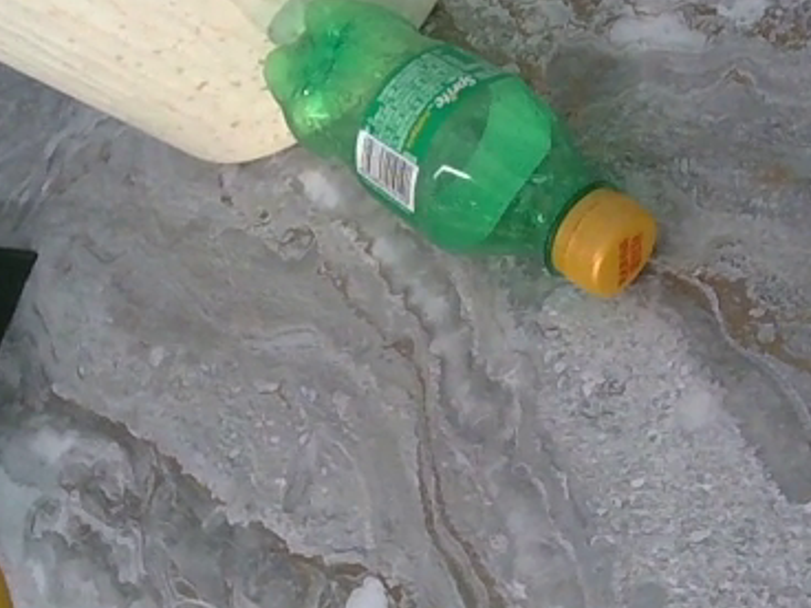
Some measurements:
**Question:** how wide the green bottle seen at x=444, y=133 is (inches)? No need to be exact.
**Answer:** 2

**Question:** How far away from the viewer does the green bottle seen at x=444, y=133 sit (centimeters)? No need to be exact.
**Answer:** 27

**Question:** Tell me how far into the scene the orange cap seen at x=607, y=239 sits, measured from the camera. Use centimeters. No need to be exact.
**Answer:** 24

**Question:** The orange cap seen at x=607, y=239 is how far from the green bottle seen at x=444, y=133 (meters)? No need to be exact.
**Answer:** 0.06

